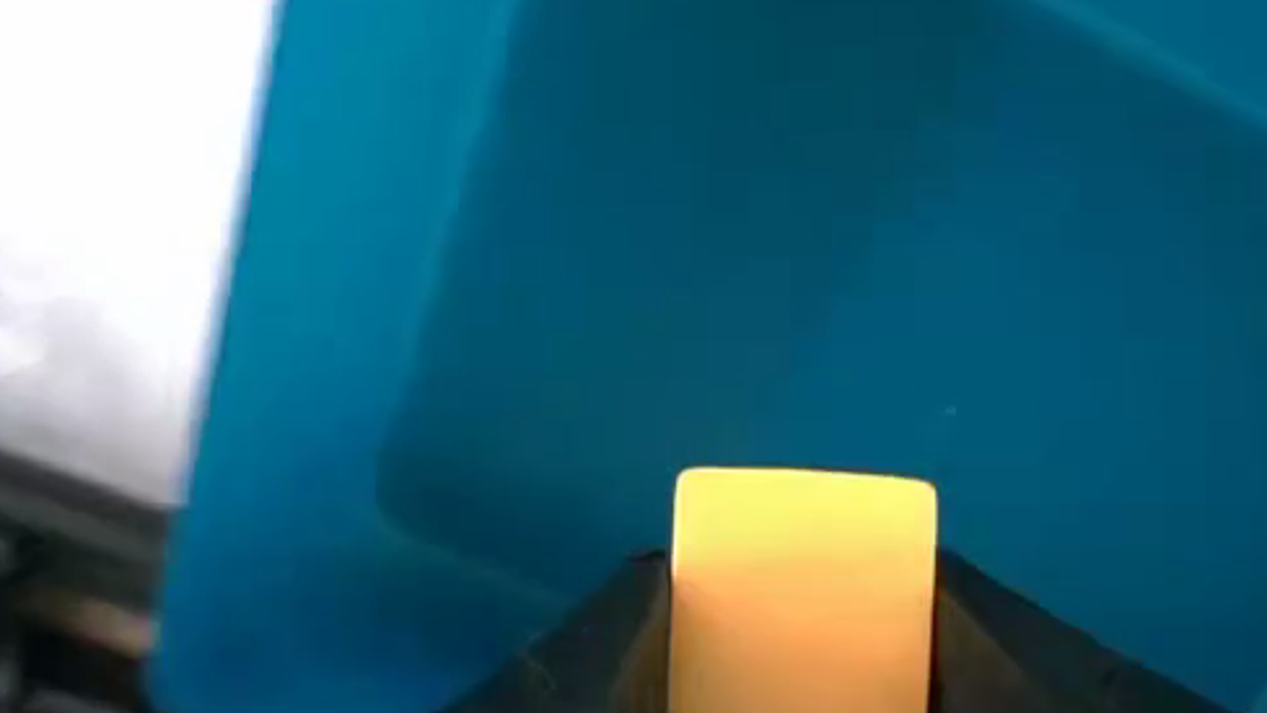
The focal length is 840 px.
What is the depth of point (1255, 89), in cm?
16.1
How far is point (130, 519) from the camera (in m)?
0.221
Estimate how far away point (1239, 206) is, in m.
0.171
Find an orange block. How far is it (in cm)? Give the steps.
Position in the image: (801, 545)
Endpoints: (674, 596), (930, 611)
Size in the image = √((930 - 674)² + (611 - 596)²) = 256 px
Real size ≈ 2.9 cm
Depth = focal length · real size / size in the image = 840 · 2.9 / 256 = 9.5 cm
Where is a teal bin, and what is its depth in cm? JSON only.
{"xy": [1037, 234], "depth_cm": 17.6}
